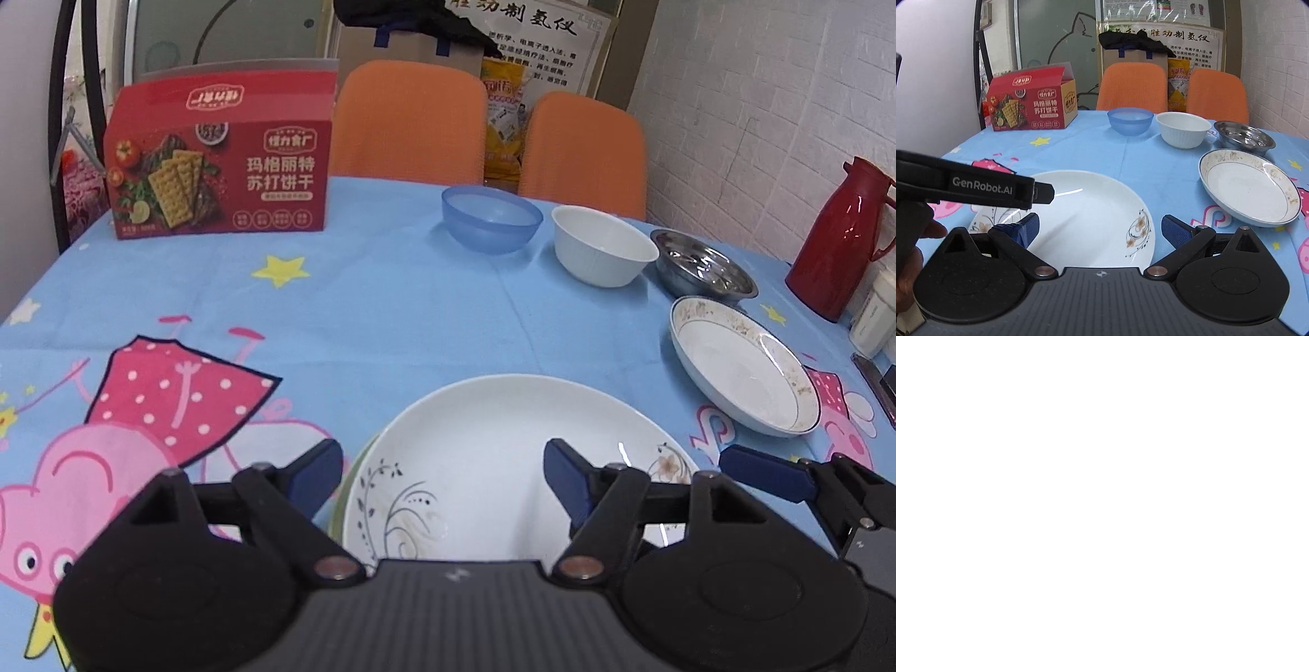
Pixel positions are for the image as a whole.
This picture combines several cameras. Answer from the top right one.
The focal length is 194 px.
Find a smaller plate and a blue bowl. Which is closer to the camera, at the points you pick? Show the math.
Smaller plate: pixel (1249, 186), depth ≈ 23.4 cm
Blue bowl: pixel (1130, 121), depth ≈ 36.6 cm
Depths: 23.4 < 36.6
Closer: smaller plate
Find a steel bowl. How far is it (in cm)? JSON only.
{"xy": [1244, 136], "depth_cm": 33.7}
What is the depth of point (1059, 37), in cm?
130.2
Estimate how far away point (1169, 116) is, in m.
0.392
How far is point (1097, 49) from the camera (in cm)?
127.7
